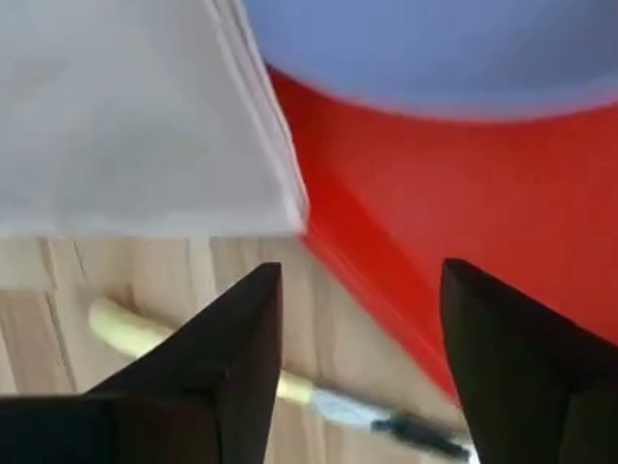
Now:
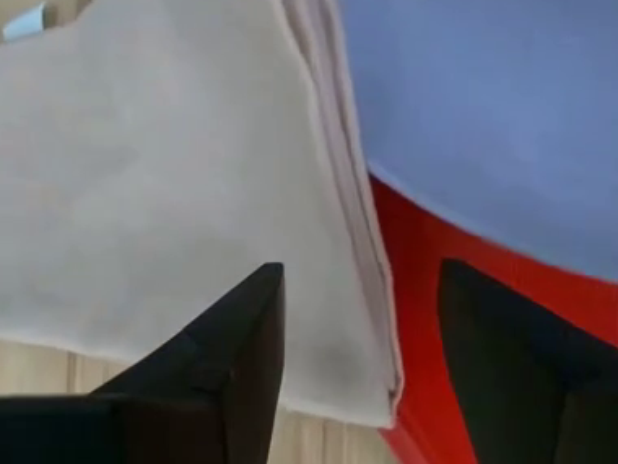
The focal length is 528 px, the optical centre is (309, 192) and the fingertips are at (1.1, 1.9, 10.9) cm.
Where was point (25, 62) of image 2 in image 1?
out of view
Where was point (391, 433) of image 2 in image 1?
[307, 239]
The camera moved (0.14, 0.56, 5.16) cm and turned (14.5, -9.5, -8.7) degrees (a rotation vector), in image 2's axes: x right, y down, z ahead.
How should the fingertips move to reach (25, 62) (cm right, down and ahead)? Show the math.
Same point in image 1: out of view, so can't triangulate
Depth: about 20.0 cm
Right of the camera: about -10.9 cm
Down from the camera: about -5.0 cm
Offset = (right, down, depth) - fingertips = (-10.9, -5.0, 20.0) - (1.1, 1.9, 10.9) = (-12.0, -6.9, 9.1) cm
Would closing now pinch that exact spot? no
